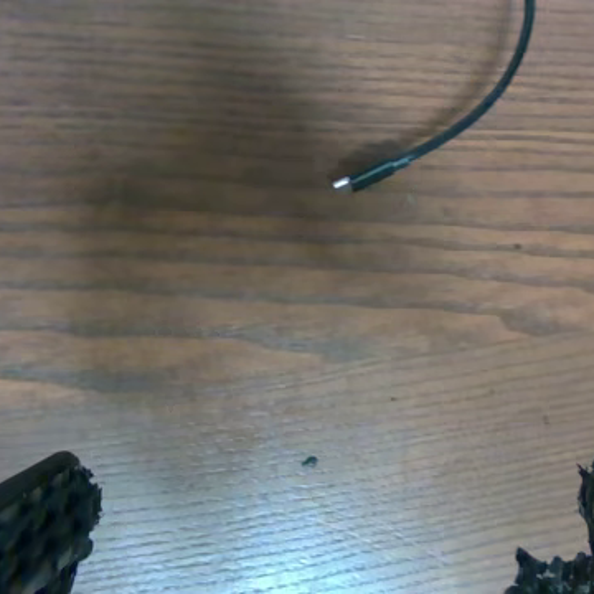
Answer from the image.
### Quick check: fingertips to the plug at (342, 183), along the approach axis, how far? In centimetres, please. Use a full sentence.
The plug at (342, 183) lies ahead of the gripper tips, along the gripper axis, by 14 centimetres.

